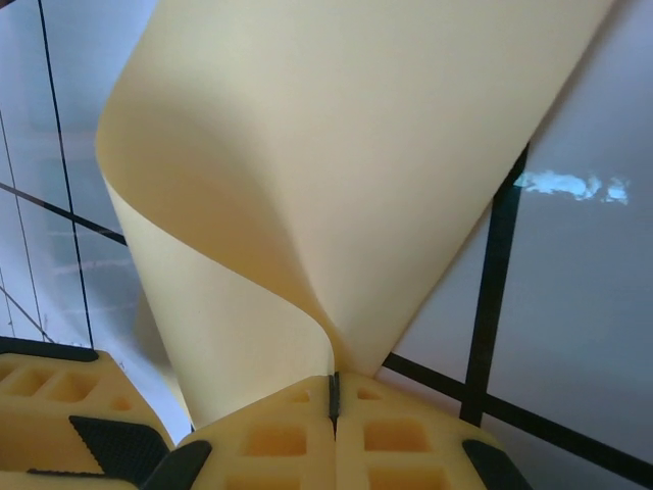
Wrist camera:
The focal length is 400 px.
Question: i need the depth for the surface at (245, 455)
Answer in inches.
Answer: About 2.4 inches from the camera.

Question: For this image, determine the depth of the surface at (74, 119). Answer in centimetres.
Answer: Looks like 17.0 centimetres.

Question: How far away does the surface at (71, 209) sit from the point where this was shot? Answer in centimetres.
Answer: Roughly 19.5 centimetres from the viewpoint.

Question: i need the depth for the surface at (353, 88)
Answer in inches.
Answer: The depth is 3.0 inches.

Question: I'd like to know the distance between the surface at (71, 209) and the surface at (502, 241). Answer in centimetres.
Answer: roughly 20.1 centimetres

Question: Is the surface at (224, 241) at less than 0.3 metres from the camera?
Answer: Yes.

